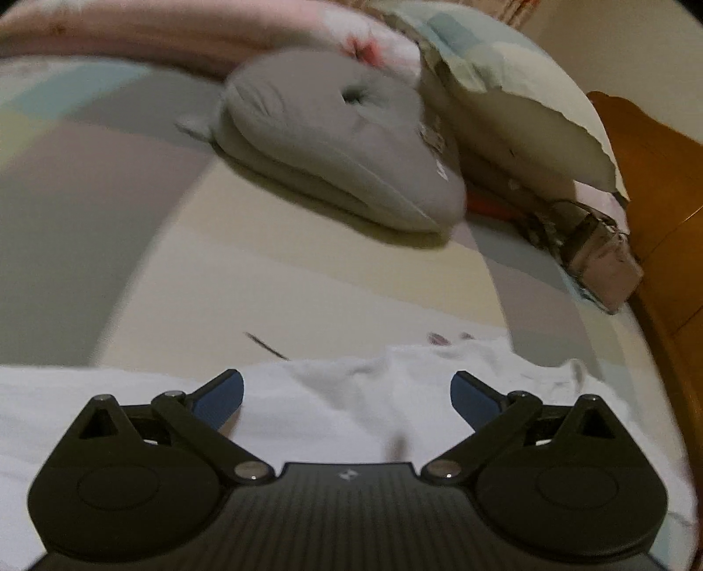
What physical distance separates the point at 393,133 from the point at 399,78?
18.6 cm

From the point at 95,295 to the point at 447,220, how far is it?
13.22 inches

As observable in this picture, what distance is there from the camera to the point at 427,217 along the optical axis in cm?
32.4

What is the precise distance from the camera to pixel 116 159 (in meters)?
0.240

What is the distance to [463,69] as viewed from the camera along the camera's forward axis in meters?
0.296

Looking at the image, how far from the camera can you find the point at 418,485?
0.053m

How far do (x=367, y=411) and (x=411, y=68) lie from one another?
509 millimetres

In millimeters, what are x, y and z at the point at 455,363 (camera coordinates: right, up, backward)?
(90, -56, -259)

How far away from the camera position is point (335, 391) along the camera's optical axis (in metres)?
0.200

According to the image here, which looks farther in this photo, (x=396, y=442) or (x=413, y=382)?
(x=413, y=382)

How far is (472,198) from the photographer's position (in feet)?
1.654

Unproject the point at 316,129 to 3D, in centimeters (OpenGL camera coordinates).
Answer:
(-2.9, 15.3, -27.2)

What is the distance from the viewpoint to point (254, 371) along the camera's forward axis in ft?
0.606

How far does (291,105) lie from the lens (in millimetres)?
272

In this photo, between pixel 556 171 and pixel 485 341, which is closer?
pixel 485 341

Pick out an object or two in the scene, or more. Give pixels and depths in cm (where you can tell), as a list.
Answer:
- handbag (593, 251): 52.9 cm
- pastel patchwork bed (264, 272): 23.8 cm
- grey ring cushion (338, 141)

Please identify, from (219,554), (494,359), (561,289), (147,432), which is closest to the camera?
(219,554)

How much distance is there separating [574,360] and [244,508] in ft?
1.386
